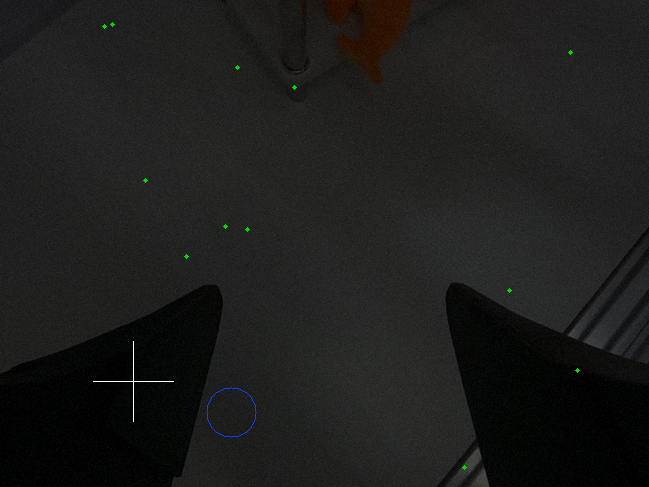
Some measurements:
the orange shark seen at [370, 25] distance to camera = 0.403 m.
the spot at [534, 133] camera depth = 0.491 m.
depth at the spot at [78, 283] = 0.433 m.
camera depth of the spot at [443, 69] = 0.498 m.
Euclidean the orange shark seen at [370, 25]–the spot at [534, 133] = 0.247 m.
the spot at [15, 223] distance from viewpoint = 0.439 m.
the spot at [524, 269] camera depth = 0.464 m.
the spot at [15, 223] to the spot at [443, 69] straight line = 0.538 m.
